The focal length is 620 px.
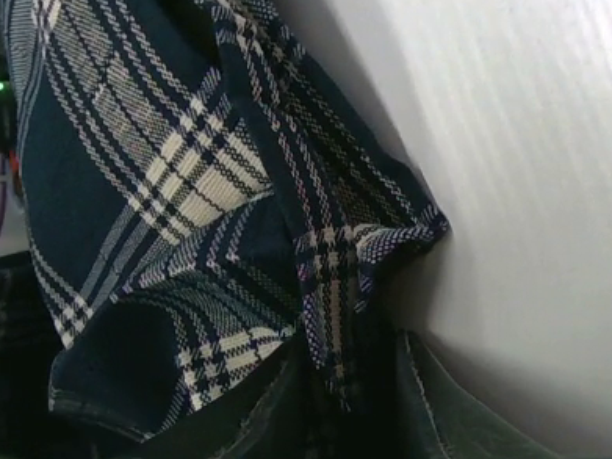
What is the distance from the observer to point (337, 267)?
0.125 metres

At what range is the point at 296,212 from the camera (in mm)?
126

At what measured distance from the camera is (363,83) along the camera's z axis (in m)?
0.138

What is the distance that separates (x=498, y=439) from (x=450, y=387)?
23 mm

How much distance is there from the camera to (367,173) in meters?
0.131

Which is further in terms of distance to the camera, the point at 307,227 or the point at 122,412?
the point at 122,412

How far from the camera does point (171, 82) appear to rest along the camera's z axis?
0.158 metres

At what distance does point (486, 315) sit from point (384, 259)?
23 millimetres

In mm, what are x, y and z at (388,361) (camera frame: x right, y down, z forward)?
(18, 29, 133)

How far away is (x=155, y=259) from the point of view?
0.560ft

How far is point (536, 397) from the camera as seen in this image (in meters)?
0.110

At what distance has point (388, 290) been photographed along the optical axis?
13.9 centimetres

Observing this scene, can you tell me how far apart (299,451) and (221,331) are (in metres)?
0.045

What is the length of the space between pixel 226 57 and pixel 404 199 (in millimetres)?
51

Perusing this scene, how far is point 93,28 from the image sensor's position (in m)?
0.177

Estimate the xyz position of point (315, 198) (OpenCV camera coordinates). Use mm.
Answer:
(2, -6, 127)

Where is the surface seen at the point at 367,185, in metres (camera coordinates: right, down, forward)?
(0.013, -0.009, 0.132)

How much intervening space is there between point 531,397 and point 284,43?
0.092 m

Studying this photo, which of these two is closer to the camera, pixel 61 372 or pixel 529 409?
pixel 529 409

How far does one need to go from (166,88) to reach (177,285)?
49 millimetres
